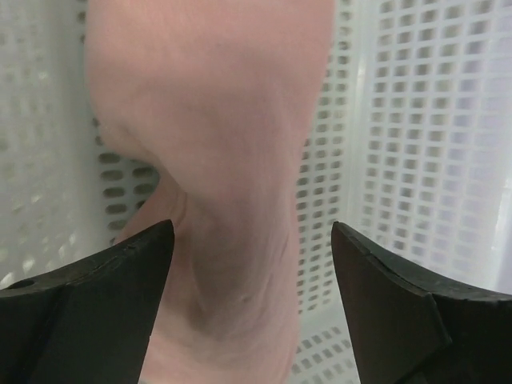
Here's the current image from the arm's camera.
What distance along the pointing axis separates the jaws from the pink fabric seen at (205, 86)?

22 millimetres

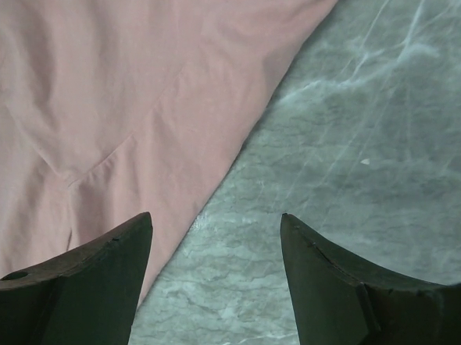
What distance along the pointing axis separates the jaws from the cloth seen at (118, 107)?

110 millimetres

